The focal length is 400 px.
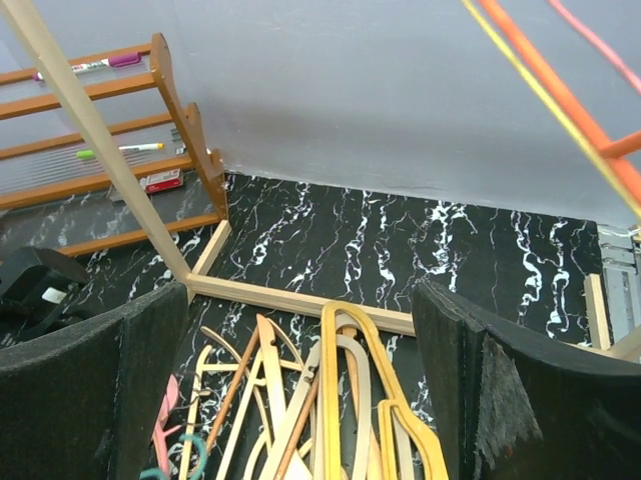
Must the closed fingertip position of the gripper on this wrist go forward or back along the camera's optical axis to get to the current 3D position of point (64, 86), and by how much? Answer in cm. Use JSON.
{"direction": "forward", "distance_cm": 20.6}

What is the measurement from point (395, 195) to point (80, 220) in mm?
610

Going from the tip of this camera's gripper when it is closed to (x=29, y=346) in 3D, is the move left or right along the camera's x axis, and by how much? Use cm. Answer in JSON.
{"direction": "left", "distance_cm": 5.4}

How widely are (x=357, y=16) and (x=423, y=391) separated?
50.4cm

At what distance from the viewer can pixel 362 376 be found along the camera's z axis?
50.2 centimetres

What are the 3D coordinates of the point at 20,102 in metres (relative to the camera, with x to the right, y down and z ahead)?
(-0.376, -0.177, 0.486)

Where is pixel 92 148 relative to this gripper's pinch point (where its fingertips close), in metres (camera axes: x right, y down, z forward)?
(-0.229, -0.116, 0.256)

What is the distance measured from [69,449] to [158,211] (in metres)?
0.740

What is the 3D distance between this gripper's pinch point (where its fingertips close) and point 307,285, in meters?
0.483

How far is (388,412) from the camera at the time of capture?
0.462 meters

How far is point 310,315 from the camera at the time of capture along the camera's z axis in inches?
22.89

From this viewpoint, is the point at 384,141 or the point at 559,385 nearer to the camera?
the point at 559,385

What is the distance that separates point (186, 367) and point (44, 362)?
1.765 ft

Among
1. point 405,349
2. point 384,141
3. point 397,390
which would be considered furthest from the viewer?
point 384,141

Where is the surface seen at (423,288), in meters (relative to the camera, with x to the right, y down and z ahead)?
(0.036, 0.016, 0.139)

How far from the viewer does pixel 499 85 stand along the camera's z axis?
21.03 inches

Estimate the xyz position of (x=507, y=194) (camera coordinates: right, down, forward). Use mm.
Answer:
(316, -84, 665)

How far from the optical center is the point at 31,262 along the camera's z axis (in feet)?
1.220

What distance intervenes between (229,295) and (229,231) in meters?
0.151

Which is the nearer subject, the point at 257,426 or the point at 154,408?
the point at 154,408

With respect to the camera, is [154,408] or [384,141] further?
[384,141]

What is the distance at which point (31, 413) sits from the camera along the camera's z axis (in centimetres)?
6.6

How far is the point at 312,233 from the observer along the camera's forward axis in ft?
2.266

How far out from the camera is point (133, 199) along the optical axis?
0.467 metres

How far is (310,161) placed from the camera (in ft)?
2.434

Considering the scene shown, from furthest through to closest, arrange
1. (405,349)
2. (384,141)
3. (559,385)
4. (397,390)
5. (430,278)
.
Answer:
(384,141) → (430,278) → (405,349) → (397,390) → (559,385)

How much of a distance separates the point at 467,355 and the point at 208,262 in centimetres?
60.3
